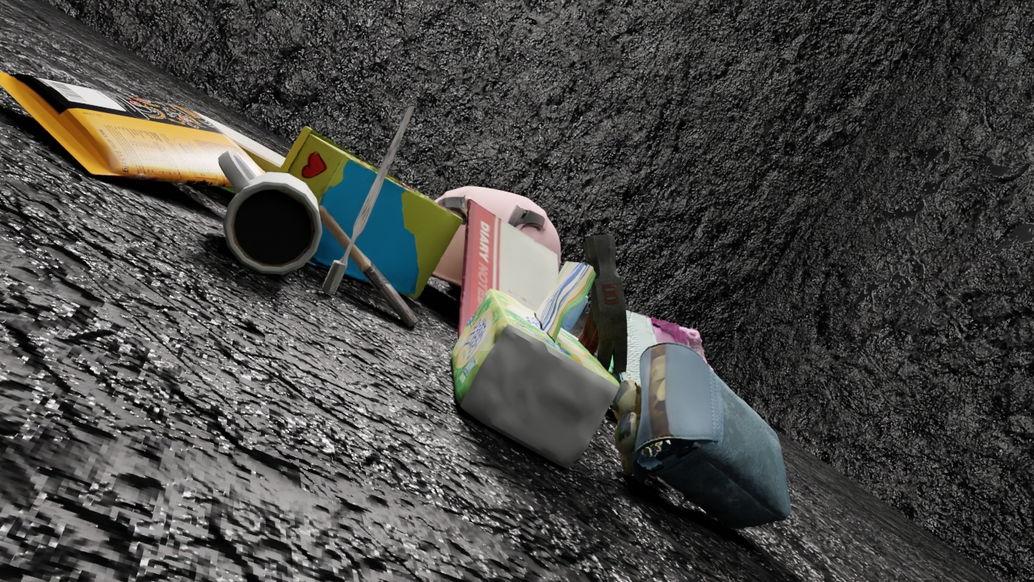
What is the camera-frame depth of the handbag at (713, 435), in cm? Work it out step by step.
Edges: (619, 420), (789, 513)
Physical size parallel to the image plane ≈ 17.8 cm
Size in the image = √((789 - 619)² + (513 - 420)²) = 194 px
Focal length ≈ 740 px
Distance from the camera = focal length · physical size / size in the image = 740 · 17.8 / 194 = 67.9 cm
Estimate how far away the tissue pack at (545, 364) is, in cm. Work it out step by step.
Edges: (567, 262), (567, 467)
Physical size parallel to the image plane ≈ 17.4 cm
Size in the image = 467 - 262 = 205 px
Distance from the camera = focal length · physical size / size in the image = 740 · 17.4 / 205 = 62.8 cm
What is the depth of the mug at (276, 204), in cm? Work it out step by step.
Edges: (223, 152), (303, 265)
Physical size parallel to the image plane ≈ 11.6 cm
Size in the image = √((303 - 223)² + (265 - 152)²) = 138 px
Distance from the camera = focal length · physical size / size in the image = 740 · 11.6 / 138 = 62.2 cm
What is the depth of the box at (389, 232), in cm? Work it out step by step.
Edges: (281, 166), (440, 258)
Physical size parallel to the image plane ≈ 20.3 cm
Size in the image = √((440 - 281)² + (258 - 166)²) = 184 px
Distance from the camera = focal length · physical size / size in the image = 740 · 20.3 / 184 = 81.6 cm
